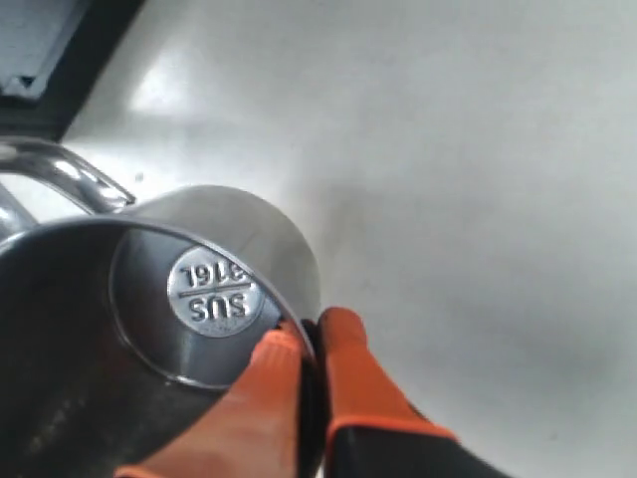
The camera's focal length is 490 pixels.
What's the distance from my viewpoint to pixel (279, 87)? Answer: 19.2 cm
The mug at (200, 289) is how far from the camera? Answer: 14.7 cm
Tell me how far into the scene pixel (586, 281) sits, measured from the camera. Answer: 15.7 cm
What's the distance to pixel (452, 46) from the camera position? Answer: 16.3 cm
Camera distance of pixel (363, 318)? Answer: 19.3 cm
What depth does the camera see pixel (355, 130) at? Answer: 18.2 cm
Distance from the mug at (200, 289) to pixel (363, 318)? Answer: 7.2 cm
